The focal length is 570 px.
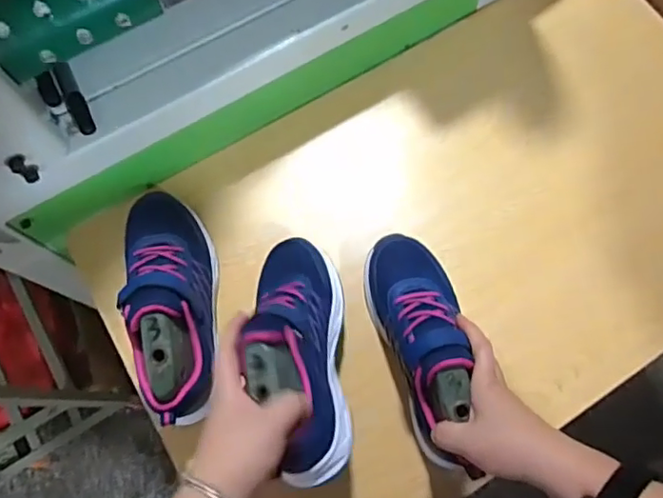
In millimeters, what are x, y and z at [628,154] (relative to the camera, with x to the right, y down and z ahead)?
(378, -120, 704)

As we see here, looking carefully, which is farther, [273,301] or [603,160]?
[603,160]

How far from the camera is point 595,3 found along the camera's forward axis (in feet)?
2.484

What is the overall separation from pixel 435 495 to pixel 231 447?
255 mm

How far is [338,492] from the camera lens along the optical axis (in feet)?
1.942

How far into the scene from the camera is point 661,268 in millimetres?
671

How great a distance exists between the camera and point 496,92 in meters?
0.725

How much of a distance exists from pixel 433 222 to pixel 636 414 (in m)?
0.954

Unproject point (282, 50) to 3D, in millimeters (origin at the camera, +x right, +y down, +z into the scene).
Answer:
(-53, -217, 612)

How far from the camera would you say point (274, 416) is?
45.4cm

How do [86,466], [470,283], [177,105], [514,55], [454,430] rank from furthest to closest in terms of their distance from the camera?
[86,466]
[514,55]
[470,283]
[177,105]
[454,430]

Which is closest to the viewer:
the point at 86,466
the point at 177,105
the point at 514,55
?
the point at 177,105

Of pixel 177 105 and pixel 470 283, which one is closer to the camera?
pixel 177 105

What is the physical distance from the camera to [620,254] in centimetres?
68.1

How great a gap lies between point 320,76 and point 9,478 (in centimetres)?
114.8

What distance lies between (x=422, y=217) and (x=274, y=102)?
0.241 meters

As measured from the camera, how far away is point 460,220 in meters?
0.690

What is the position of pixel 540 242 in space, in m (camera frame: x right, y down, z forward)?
(0.257, -0.008, 0.689)

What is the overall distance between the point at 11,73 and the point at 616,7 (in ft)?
2.428

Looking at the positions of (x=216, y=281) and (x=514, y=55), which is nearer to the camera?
(x=216, y=281)

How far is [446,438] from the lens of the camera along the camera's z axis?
1.645ft

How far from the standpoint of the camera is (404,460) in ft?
1.964

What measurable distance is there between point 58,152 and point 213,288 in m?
0.213
